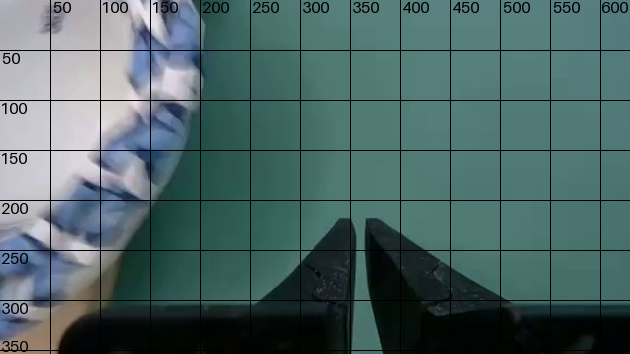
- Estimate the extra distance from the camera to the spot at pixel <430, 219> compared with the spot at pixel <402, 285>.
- ~11.1 cm
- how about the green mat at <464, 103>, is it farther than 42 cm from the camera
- nope
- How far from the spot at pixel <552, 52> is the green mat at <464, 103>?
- ~5.3 cm
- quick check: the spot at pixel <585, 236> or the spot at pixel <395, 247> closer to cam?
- the spot at pixel <395, 247>
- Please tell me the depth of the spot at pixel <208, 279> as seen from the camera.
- ~20.9 cm
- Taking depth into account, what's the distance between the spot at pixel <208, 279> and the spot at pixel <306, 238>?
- ~6.4 cm
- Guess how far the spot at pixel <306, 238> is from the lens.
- ~19.8 cm
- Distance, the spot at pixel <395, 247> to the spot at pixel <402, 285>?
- ~1.5 cm
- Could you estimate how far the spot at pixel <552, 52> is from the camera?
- ~18.4 cm
